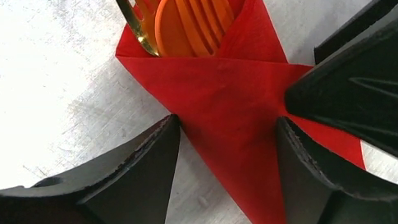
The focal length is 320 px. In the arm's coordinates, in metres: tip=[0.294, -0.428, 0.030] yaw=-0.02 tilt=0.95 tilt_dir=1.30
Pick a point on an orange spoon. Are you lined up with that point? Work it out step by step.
Orange spoon: at (173, 28)
Going straight down, the gripper lands at: (227, 122)
Offset right in the image: about -0.026 m
Offset up in the image: about 0.041 m
Image right, in the arm's axes = (cos(yaw), sin(yaw)) = (cos(-0.02), sin(-0.02)) = (1.000, -0.020)
Image up, in the arm's axes = (-sin(yaw), cos(yaw)) = (0.020, 1.000)
Move = offset right * image right + offset up * image up = -0.026 * (1.000, -0.020) + 0.041 * (0.020, 1.000) = (-0.025, 0.042) m
Goal = tip + move = (0.294, -0.428) + (-0.025, 0.042) = (0.269, -0.386) m
Distance to move = sqrt((-0.025)^2 + 0.042^2) = 0.049 m
Lined up (within 0.02 m)? 0.049 >= 0.02, so no
